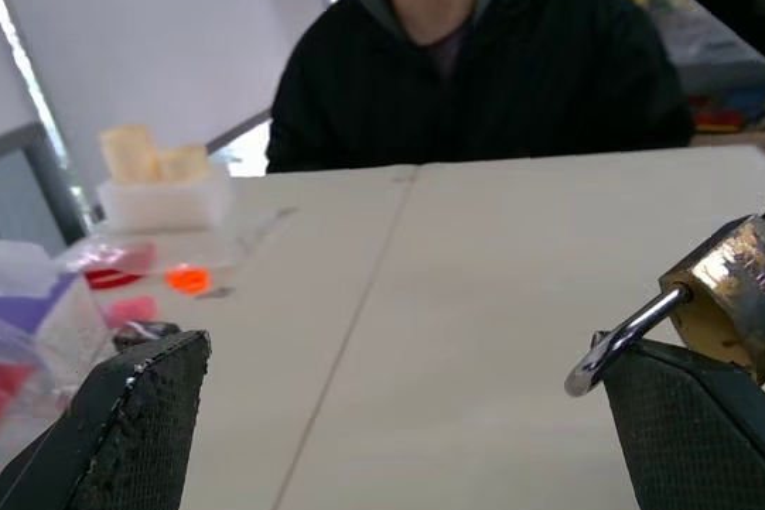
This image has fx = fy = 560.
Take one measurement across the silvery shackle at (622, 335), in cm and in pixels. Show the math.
Real size ≈ 2.8 cm
Edge pixels: (566, 389), (678, 284)
Size in the image = √((678 - 566)² + (389 - 284)²) = 154 px
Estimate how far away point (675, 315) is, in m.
0.099
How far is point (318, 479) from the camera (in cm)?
28.8
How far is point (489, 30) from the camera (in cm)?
75.3
